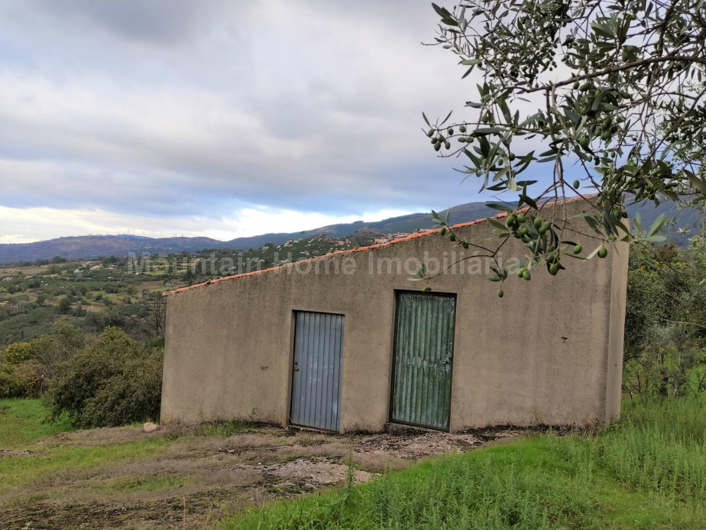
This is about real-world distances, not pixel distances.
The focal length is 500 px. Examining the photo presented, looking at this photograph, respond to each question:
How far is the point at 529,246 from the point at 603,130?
0.74 meters

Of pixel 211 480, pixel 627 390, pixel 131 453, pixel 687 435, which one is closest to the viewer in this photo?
pixel 211 480

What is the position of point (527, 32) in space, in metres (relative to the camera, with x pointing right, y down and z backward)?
(1.26, -1.69, -3.73)

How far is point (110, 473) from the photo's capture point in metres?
7.14

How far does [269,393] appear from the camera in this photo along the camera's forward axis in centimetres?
1024

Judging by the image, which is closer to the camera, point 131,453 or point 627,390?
point 131,453

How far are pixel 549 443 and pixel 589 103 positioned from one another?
5.25 meters

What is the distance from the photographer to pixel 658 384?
1278cm

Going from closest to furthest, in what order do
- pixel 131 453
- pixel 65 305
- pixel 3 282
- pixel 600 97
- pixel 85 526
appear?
1. pixel 600 97
2. pixel 85 526
3. pixel 131 453
4. pixel 65 305
5. pixel 3 282

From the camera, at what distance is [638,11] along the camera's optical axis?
3279 mm

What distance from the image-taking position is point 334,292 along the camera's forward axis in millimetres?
9700

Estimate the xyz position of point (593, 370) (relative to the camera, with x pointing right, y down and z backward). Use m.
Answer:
(3.51, 1.55, -7.62)

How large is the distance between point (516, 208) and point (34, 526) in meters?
5.29

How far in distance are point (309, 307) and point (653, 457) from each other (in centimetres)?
597

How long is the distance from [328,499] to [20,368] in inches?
908

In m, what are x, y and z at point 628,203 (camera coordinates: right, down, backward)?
(1.60, -0.36, -3.04)

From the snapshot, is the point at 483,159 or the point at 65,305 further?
the point at 65,305

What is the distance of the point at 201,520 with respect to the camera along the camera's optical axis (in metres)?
4.51

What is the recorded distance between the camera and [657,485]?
5.45 metres

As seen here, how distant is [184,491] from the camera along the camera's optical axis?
561cm

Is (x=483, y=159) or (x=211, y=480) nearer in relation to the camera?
(x=483, y=159)

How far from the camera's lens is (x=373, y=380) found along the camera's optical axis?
9.14 meters

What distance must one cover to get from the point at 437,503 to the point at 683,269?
314 inches
